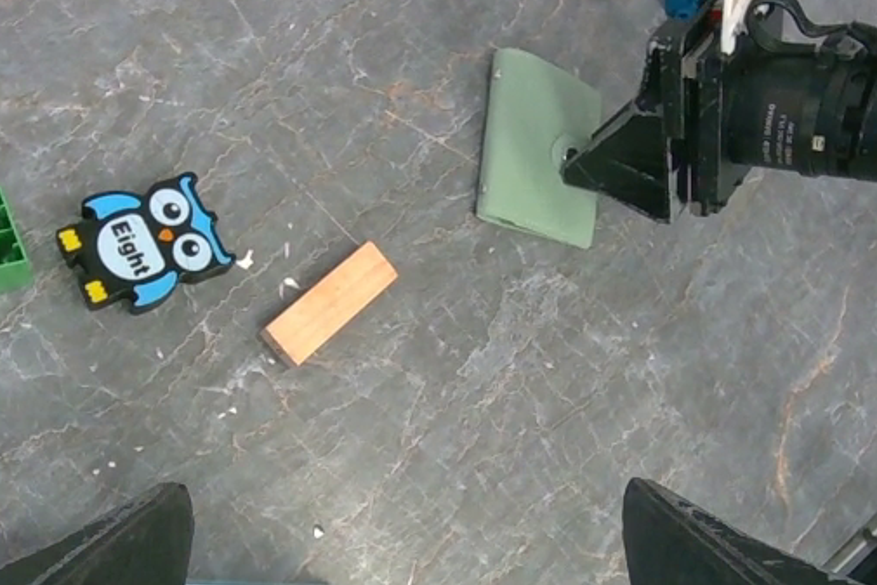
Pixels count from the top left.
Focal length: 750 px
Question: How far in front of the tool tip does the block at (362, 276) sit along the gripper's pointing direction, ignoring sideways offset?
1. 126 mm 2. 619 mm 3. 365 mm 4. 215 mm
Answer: 4

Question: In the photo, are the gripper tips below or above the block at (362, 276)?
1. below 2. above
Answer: 1

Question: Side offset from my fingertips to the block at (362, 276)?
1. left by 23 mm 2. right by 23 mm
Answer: 1

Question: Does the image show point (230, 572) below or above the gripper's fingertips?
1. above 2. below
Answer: 2

